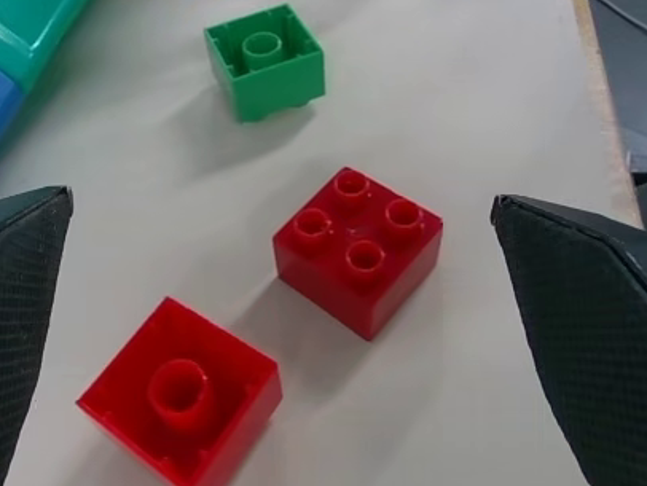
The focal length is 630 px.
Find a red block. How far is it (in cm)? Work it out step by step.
Pixel: (360, 246)
Edge pixels: (302, 208), (414, 287)
Apparent size = √((414 - 302)² + (287 - 208)²) = 137 px
True size ≈ 3.5 cm
Depth = focal length · true size / apparent size = 630 · 3.5 / 137 = 16.1 cm
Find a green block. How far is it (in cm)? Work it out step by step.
Pixel: (265, 54)
Edge pixels: (253, 15), (284, 109)
Apparent size = √((284 - 253)² + (109 - 15)²) = 99 px
True size ≈ 3.5 cm
Depth = focal length · true size / apparent size = 630 · 3.5 / 99 = 22.3 cm
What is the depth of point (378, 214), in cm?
16.2
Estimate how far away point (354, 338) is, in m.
0.168
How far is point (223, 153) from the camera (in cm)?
21.9
